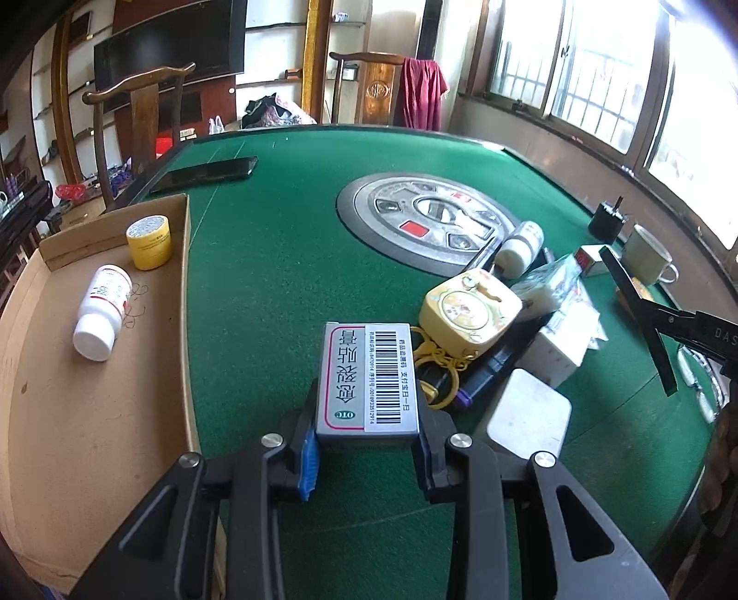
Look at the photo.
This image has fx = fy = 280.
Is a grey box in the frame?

Yes.

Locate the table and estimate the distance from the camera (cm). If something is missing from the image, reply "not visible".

[286, 276], 20.5 centimeters

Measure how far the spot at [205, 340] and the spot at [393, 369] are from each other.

roughly 12.9 centimeters

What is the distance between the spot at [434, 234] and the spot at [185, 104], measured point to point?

Roughly 228.8 centimeters.

